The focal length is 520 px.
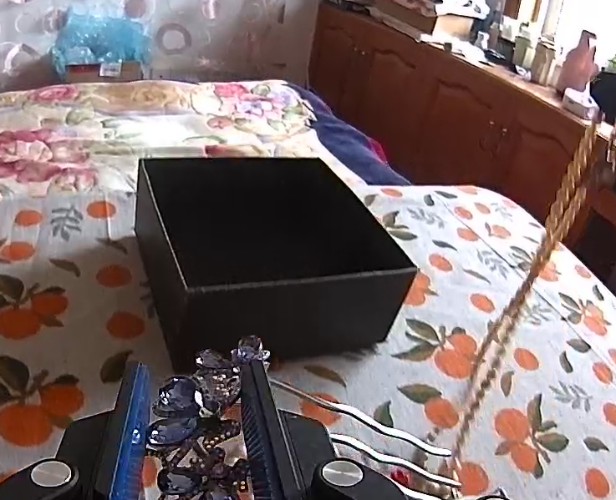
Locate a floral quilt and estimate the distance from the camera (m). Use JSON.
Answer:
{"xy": [48, 140], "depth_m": 1.031}

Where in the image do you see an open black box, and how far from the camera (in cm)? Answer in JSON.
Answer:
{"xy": [265, 249], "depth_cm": 34.5}

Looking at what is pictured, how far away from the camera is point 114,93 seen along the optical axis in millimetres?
1253

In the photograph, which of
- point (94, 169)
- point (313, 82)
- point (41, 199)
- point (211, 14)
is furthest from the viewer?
point (313, 82)

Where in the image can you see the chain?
(524,290)

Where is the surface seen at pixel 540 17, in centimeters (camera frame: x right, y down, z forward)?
(101.0, -93.1, 182.6)

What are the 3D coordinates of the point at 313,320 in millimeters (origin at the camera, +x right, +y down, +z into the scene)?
(3, 35, 258)

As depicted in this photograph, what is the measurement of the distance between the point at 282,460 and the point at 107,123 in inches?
48.55

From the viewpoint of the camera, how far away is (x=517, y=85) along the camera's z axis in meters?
1.430

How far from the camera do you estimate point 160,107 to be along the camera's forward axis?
1277 mm

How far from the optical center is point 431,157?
1781 millimetres

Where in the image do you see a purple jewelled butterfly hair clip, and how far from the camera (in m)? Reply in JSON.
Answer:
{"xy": [198, 449], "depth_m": 0.117}

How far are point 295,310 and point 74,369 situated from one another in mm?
113

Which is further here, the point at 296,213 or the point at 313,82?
the point at 313,82

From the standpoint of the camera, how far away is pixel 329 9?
213.7 centimetres

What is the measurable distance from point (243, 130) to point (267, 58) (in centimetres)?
107.0

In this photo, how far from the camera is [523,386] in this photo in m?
0.303

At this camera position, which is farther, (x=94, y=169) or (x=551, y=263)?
(x=94, y=169)

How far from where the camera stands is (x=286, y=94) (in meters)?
1.497

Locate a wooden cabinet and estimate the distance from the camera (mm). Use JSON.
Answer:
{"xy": [465, 98], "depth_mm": 1602}

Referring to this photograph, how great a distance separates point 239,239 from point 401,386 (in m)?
0.145

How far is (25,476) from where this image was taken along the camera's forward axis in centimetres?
6.9
